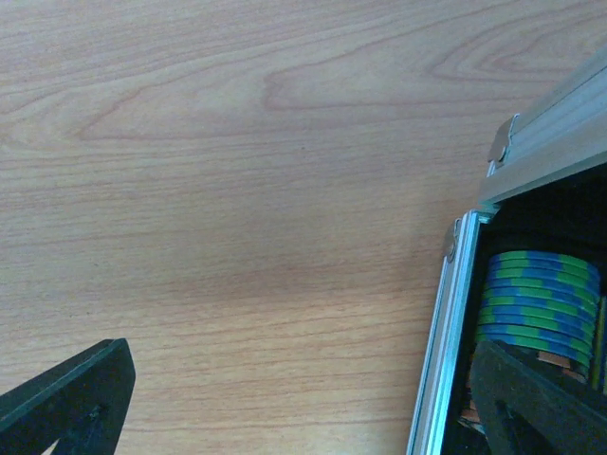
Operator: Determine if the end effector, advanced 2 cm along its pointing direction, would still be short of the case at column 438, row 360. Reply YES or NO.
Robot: YES
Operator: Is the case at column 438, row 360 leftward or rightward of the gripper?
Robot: I'm going with right.
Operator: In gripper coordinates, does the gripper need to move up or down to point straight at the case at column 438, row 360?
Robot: Go down.
